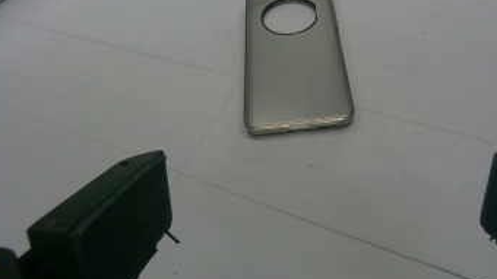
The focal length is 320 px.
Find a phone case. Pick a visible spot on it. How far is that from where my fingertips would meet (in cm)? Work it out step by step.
Where the fingertips would meet: at (319, 164), depth: about 11.2 cm
Phone case: at (298, 98), depth: about 24.5 cm
Forward = object depth - fingertip depth = 24.5 - 11.2 = 13.3 cm
Right of the fingertips: about -0.6 cm
Down from the fingertips: about -4.3 cm
Total distance = sqrt(forward^2 + right^2 + down^2) = sqrt(13.3^2 + (-0.6)^2 + (-4.3)^2) = 14.0 cm
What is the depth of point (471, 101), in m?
0.229
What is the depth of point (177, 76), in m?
0.270
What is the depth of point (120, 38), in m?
0.304
